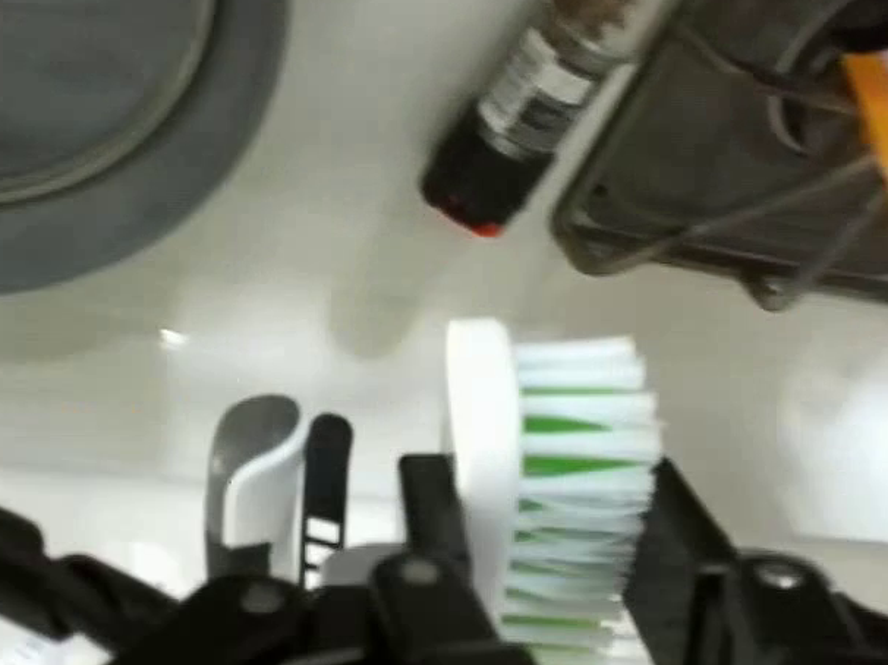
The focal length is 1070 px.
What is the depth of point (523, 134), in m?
0.380
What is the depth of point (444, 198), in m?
0.403
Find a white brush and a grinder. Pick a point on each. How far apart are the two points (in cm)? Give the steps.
White brush: at (482, 443), depth: about 16.2 cm
Grinder: at (551, 68), depth: about 36.3 cm
Difference in the image plane: about 13.2 cm
Depth difference = 36.3 - 16.2 = 20.1 cm
Distance = sqrt(difference in the image plane^2 + depth difference^2) = sqrt(13.2^2 + 20.1^2) = 24.0 cm
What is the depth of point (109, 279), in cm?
45.1
